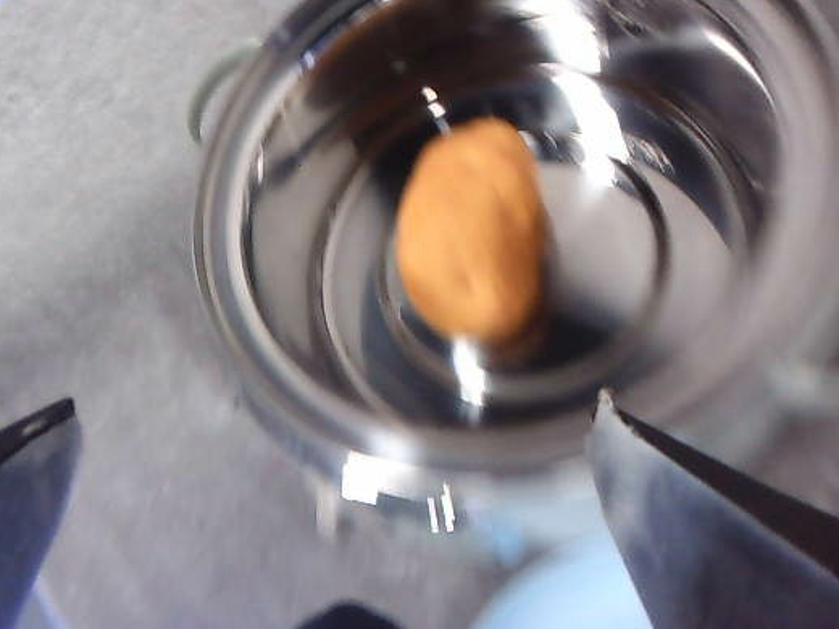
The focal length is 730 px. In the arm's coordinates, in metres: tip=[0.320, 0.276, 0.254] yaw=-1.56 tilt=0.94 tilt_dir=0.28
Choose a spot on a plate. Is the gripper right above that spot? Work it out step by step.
Plate: pixel (567, 620)
Going straight down, the gripper lands at: (509, 582)
Offset right in the picture: about 0.023 m
Offset up in the picture: about -0.016 m
Picture right, in the arm's axes = (cos(yaw), sin(yaw)) = (cos(-1.56), sin(-1.56)) = (0.011, -1.000)
Picture up, in the arm's axes = (-sin(yaw), cos(yaw)) = (1.000, 0.011)
Move = offset right * picture right + offset up * picture up = 0.023 * (0.011, -1.000) + (-0.016) * (1.000, 0.011) = (-0.016, -0.023) m
Target = tip + move = (0.320, 0.276) + (-0.016, -0.023) = (0.304, 0.253) m
Distance to move = sqrt((-0.016)^2 + (-0.023)^2) = 0.028 m
Lined up (within 0.02 m)? 0.028 >= 0.02, so no
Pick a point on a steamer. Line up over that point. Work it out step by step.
Steamer: pixel (244, 297)
Going straight down, the gripper lands at: (509, 582)
Offset right in the picture: about -0.078 m
Offset up in the picture: about 0.094 m
Picture right, in the arm's axes = (cos(yaw), sin(yaw)) = (cos(-1.56), sin(-1.56)) = (0.011, -1.000)
Picture up, in the arm's axes = (-sin(yaw), cos(yaw)) = (1.000, 0.011)
Move = offset right * picture right + offset up * picture up = -0.078 * (0.011, -1.000) + 0.094 * (1.000, 0.011) = (0.093, 0.079) m
Target = tip + move = (0.320, 0.276) + (0.093, 0.079) = (0.413, 0.355) m
Distance to move = sqrt(0.093^2 + 0.079^2) = 0.122 m
Already lined up (within 0.02 m)? 0.122 >= 0.02, so no
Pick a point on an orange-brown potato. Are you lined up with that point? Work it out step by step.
Orange-brown potato: pixel (470, 233)
Going straight down, the gripper lands at: (509, 582)
Offset right in the picture: about 0.012 m, ignoring height (the point only appears left of the landing spot because of the viewpoint)
Offset up in the picture: about 0.113 m
Picture right, in the arm's axes = (cos(yaw), sin(yaw)) = (cos(-1.56), sin(-1.56)) = (0.011, -1.000)
Picture up, in the arm's axes = (-sin(yaw), cos(yaw)) = (1.000, 0.011)
Move = offset right * picture right + offset up * picture up = 0.012 * (0.011, -1.000) + 0.113 * (1.000, 0.011) = (0.113, -0.011) m
Target = tip + move = (0.320, 0.276) + (0.113, -0.011) = (0.433, 0.265) m
Distance to move = sqrt(0.113^2 + (-0.011)^2) = 0.114 m
Lined up (within 0.02 m)? 0.114 >= 0.02, so no
